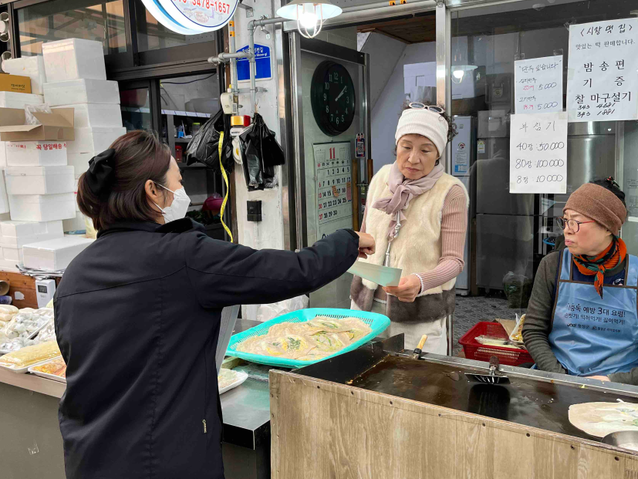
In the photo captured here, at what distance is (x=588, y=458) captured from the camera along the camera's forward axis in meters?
1.08

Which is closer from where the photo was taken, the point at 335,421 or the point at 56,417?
the point at 335,421

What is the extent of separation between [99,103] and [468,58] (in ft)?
9.70

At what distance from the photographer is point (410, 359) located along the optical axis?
1.76 meters

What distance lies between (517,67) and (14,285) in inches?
146

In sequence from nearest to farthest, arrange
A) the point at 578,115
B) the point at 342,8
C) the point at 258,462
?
the point at 258,462
the point at 578,115
the point at 342,8

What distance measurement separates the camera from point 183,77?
4689 mm

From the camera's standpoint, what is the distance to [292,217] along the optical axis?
408 centimetres

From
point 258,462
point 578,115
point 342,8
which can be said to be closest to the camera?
point 258,462

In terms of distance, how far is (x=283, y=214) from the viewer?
4060 mm

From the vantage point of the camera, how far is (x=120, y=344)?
52.5 inches

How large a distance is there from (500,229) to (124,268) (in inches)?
104

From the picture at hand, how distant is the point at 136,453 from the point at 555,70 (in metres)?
2.79

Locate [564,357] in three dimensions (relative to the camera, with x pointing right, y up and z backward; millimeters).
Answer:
(971, -467, -2189)

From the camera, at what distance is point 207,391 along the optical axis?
1426 mm

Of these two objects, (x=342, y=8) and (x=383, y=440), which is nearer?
(x=383, y=440)

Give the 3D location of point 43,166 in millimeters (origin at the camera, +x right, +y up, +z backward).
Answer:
(-2005, 531, -4175)

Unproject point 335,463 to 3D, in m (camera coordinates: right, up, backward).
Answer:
(0.04, -0.57, -1.44)

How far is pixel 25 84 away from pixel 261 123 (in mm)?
2178

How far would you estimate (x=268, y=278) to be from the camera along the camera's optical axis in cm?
135

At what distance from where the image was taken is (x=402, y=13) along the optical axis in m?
3.41

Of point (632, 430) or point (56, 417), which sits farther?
point (56, 417)

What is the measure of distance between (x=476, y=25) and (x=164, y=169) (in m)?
2.50
